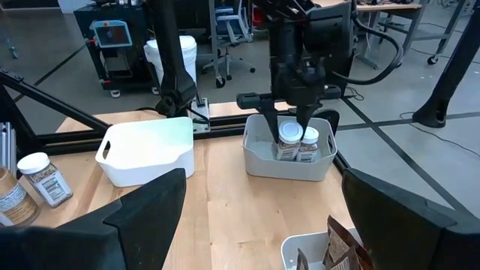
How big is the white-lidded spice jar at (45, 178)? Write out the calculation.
Physical span ≈ 10.9 cm
Opposite edges: (27, 155), (62, 201)
Apparent span = √((62 − 27)² + (201 − 155)²) = 58 px
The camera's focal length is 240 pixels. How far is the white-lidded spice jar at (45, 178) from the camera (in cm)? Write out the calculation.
Distance = focal length × physical span / apparent span = 240 × 10.9 / 58 = 45.1 cm
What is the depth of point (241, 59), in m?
3.53
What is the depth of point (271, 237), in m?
0.43
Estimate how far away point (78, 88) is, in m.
2.80
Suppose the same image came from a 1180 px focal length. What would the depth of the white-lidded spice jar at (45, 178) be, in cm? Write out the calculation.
Distance = focal length × physical span / apparent span = 1180 × 10.9 / 58 = 221.8 cm
